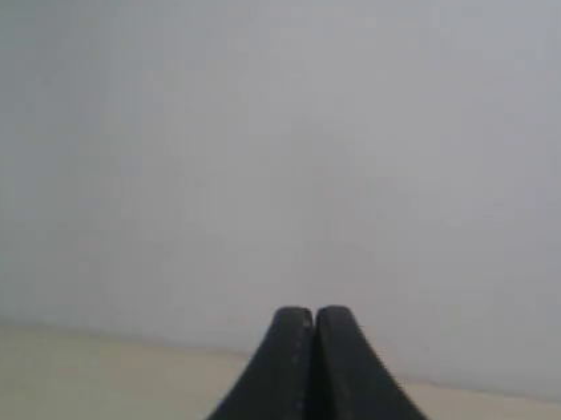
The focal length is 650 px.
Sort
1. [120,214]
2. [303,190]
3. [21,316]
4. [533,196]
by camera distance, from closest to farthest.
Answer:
[533,196] → [303,190] → [120,214] → [21,316]

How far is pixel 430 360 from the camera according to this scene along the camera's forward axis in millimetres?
763

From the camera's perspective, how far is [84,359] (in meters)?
0.84

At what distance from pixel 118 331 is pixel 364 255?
367 millimetres

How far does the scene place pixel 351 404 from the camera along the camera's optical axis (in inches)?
3.34

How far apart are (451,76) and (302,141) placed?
0.18 m

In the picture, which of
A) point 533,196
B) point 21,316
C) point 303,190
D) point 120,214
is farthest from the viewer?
point 21,316

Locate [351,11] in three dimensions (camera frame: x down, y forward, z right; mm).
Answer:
(-200, 647, 71)

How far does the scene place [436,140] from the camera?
668 millimetres

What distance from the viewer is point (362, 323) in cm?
77.5

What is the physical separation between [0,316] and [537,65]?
0.79m

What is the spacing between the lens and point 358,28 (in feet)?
2.14

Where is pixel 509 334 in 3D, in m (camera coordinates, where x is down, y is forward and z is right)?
(0.135, 0.717, 0.250)

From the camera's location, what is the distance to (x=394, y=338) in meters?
0.77

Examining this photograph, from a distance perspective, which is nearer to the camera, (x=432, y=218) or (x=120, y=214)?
(x=432, y=218)

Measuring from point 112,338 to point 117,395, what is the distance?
0.14 metres

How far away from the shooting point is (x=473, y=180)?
0.67 m

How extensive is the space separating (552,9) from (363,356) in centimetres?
58.2

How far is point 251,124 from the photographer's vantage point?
73.2 cm

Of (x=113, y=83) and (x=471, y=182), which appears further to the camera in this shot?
(x=113, y=83)

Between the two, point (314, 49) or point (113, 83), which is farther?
point (113, 83)

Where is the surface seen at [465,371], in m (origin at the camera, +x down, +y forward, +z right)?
(0.183, 0.751, 0.211)

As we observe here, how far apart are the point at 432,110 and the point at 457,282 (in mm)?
193
